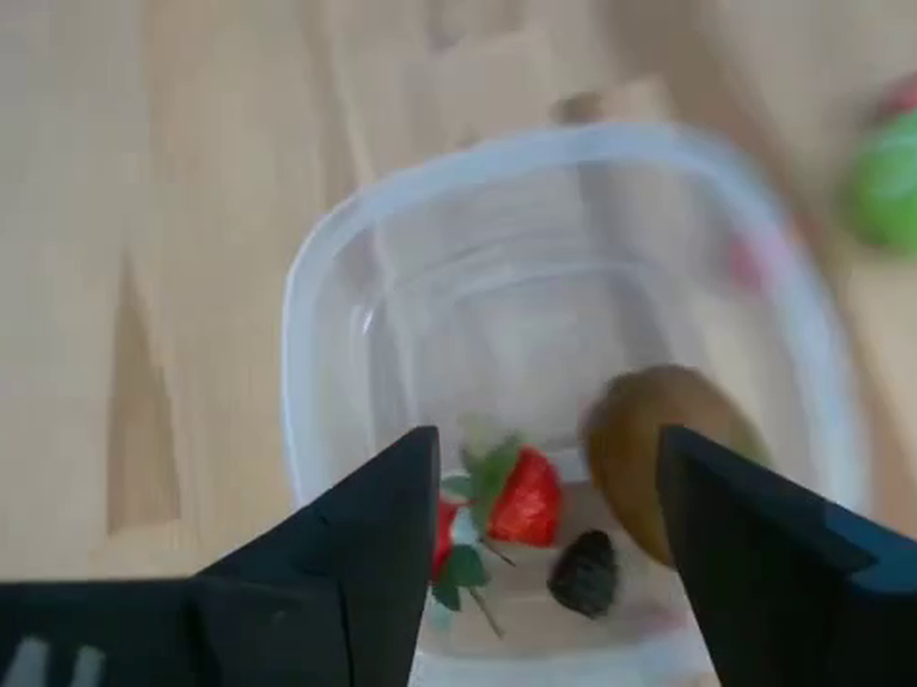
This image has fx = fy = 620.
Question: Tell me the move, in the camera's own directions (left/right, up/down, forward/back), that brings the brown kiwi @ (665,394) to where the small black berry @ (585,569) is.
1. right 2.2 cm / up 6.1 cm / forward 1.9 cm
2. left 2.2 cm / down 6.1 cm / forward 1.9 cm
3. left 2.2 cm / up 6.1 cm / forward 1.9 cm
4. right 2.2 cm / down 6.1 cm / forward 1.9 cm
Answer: 2

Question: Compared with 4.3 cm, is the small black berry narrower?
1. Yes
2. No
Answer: 1

